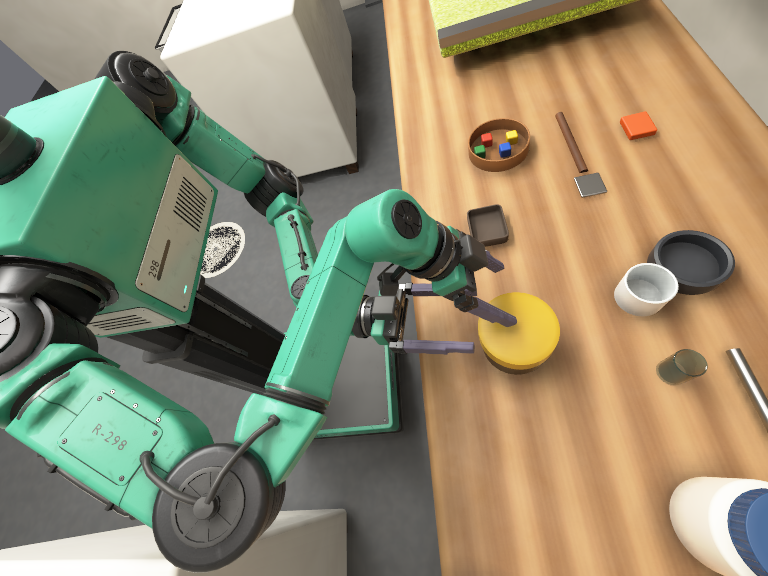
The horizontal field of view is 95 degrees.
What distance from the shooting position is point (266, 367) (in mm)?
979

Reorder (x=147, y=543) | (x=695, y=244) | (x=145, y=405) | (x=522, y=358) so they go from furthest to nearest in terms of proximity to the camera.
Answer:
(x=147, y=543) > (x=695, y=244) > (x=522, y=358) > (x=145, y=405)

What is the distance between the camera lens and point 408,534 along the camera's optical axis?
121.0cm

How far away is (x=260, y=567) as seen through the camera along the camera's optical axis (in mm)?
752

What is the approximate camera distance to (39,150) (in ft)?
1.24

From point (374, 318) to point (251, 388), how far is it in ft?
2.04

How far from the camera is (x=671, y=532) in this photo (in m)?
0.43

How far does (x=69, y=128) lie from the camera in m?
0.39

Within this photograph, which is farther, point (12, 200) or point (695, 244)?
point (695, 244)

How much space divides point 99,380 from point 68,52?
14.414 feet

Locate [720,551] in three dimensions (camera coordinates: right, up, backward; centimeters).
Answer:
(32.8, -25.7, -34.2)

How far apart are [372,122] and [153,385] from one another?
1.94 meters

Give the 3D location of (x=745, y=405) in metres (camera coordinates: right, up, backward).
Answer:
(0.476, -0.155, -0.462)

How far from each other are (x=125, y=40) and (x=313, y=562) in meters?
4.16

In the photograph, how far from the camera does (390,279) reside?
46.0cm

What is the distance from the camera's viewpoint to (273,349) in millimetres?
1032

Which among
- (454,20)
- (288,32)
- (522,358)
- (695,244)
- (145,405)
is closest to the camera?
(145,405)

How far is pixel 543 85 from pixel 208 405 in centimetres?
176.2

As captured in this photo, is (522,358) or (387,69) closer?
(522,358)

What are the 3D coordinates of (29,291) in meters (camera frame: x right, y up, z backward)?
(-0.334, -0.003, -0.330)

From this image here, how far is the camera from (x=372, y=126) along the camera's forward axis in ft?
7.23

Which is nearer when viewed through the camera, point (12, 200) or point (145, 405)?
point (145, 405)

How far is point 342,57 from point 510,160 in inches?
75.07
